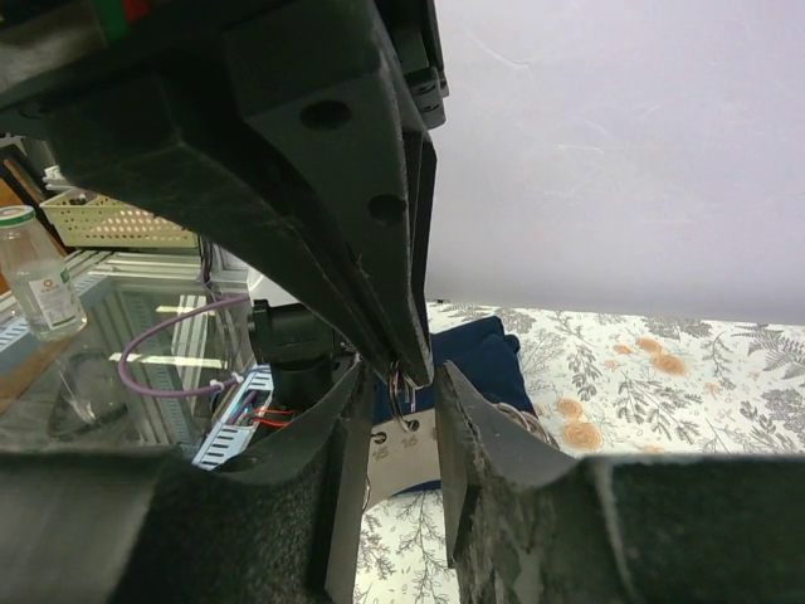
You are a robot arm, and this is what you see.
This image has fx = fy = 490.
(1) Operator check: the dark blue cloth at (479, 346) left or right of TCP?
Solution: right
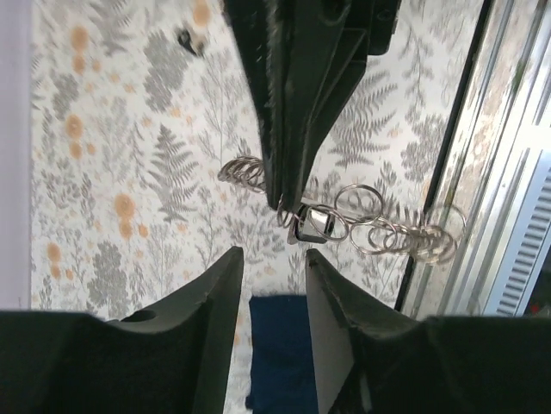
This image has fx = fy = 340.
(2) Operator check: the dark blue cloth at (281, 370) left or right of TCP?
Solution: right
